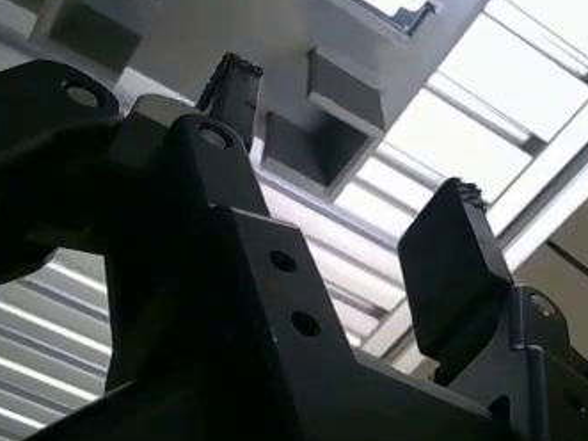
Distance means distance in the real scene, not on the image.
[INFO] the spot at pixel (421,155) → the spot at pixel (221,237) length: 0.239 metres
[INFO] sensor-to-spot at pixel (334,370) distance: 0.075 metres
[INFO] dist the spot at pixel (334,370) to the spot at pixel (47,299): 0.323 metres
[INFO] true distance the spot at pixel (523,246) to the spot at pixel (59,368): 0.258 metres
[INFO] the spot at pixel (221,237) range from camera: 0.087 metres
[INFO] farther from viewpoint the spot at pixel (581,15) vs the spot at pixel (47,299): the spot at pixel (47,299)
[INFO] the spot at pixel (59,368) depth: 0.399 metres
